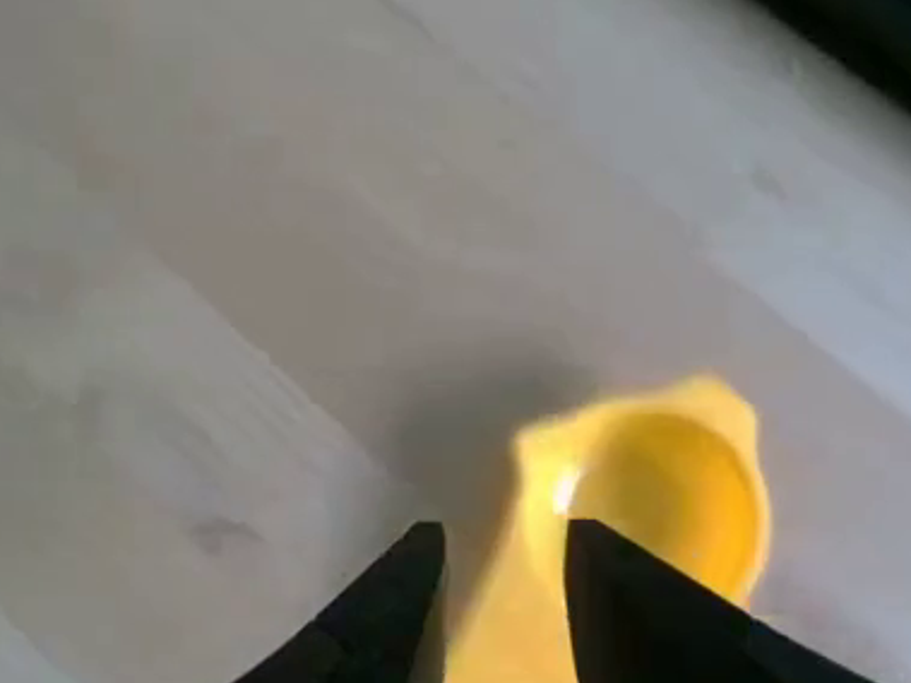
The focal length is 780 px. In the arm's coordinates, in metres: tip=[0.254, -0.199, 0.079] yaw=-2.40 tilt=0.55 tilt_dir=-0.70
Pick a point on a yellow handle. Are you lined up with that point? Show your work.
Yellow handle: pixel (640, 462)
Spot straight below the gripper: (496, 558)
Offset right in the picture ≈ 0.034 m
Offset up in the picture ≈ 0.022 m
Picture right, in the arm's axes = (cos(yaw), sin(yaw)) = (cos(-2.40), sin(-2.40)) = (-0.737, -0.675)
Picture up, in the arm's axes = (-sin(yaw), cos(yaw)) = (0.675, -0.737)
Move = offset right * picture right + offset up * picture up = 0.034 * (-0.737, -0.675) + 0.022 * (0.675, -0.737) = (-0.010, -0.039) m
New position = tip + move = (0.254, -0.199) + (-0.010, -0.039) = (0.244, -0.238) m
Length of the move = sqrt((-0.010)^2 + (-0.039)^2) = 0.040 m
Lined up (within 0.02 m)? 0.040 >= 0.02, so no
